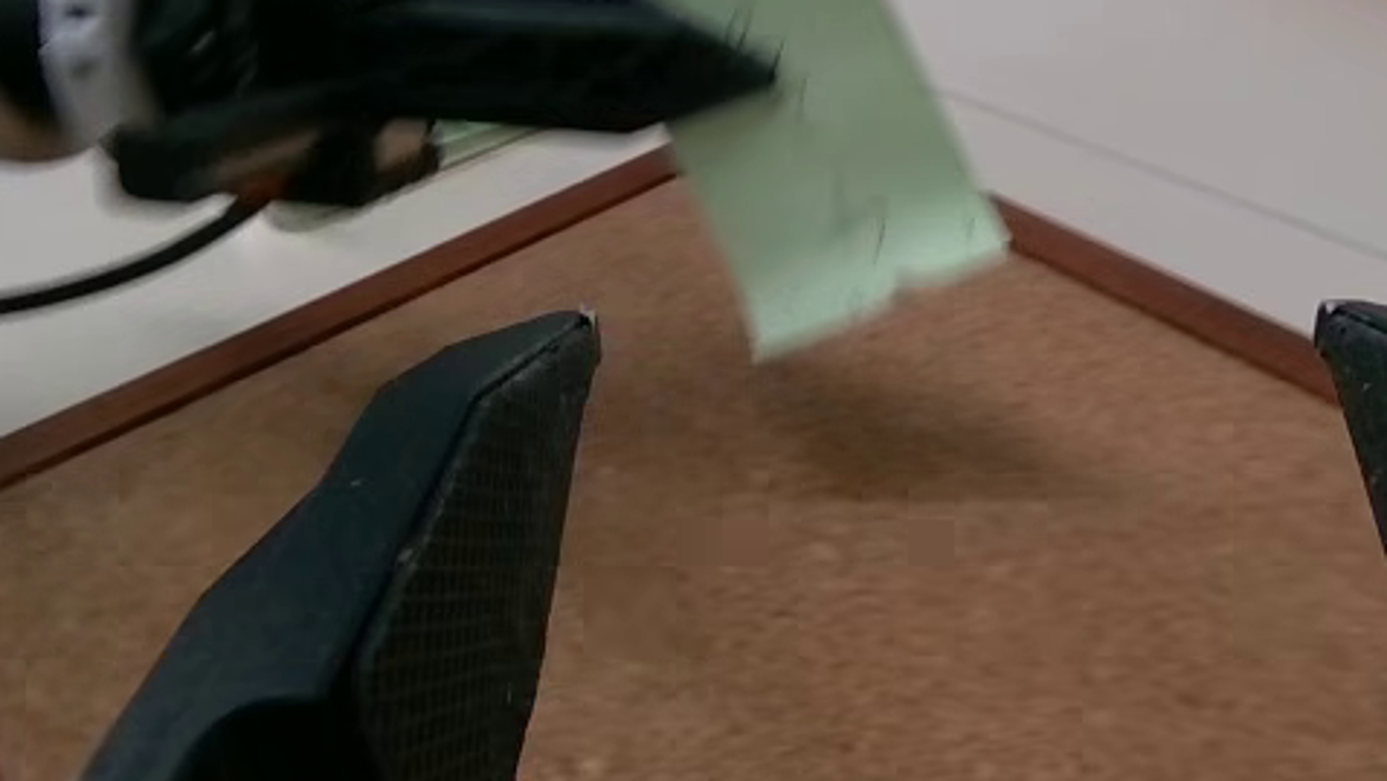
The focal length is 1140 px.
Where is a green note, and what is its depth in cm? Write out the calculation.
Location: (828, 123)
Edges: (693, 186), (924, 71)
Span in pixels = sqrt((924 - 693)**2 + (186 - 71)**2) = 258 px
Physical span ~ 5.3 cm
Distance = focal length * physical span / span in pixels = 1140 * 5.3 / 258 = 23.4 cm
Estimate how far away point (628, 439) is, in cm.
26.3
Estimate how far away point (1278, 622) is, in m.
0.21
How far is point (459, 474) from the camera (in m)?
0.07
